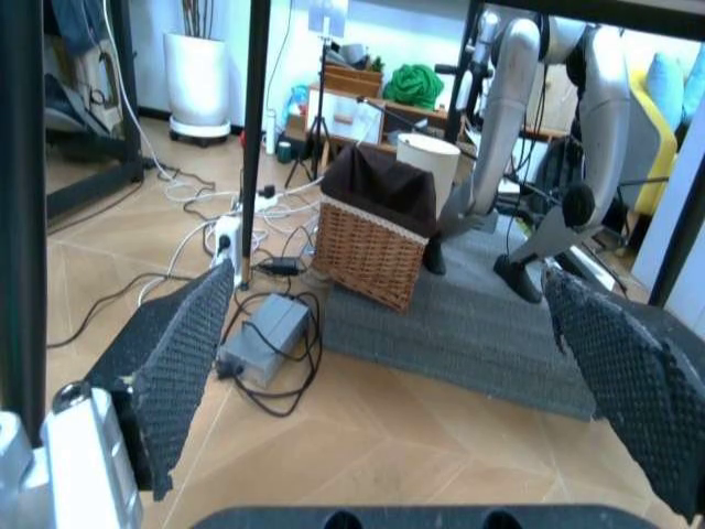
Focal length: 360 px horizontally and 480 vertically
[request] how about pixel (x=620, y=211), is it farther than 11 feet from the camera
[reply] no
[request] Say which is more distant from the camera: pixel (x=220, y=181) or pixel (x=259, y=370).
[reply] pixel (x=220, y=181)
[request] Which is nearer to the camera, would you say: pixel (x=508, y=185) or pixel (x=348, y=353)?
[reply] pixel (x=348, y=353)
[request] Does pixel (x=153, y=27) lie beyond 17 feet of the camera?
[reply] no
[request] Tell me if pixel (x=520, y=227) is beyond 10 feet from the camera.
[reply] no
